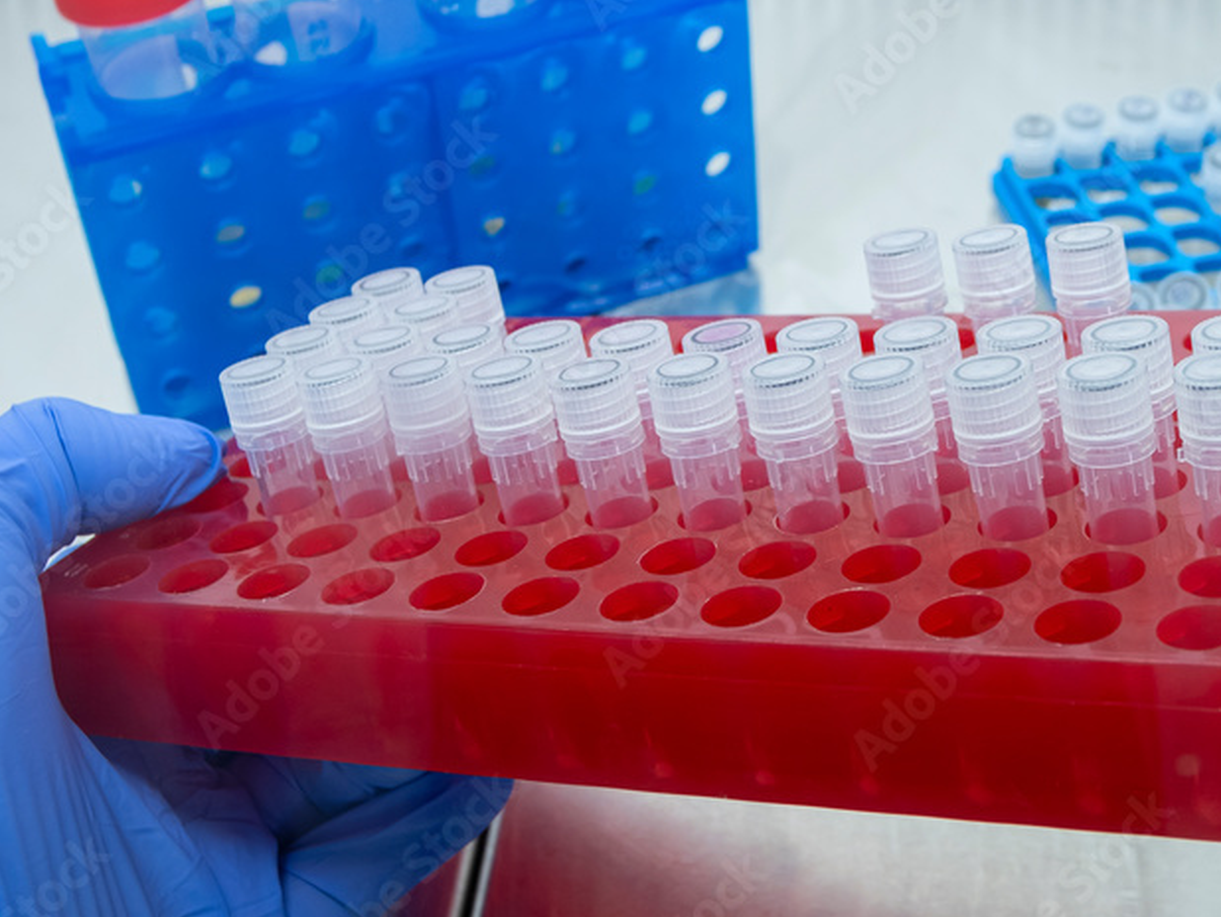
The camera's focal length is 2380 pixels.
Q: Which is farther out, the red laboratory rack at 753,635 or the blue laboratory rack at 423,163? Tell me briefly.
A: The more distant is the blue laboratory rack.
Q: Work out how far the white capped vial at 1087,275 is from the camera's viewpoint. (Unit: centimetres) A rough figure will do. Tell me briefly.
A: 44cm, roughly.
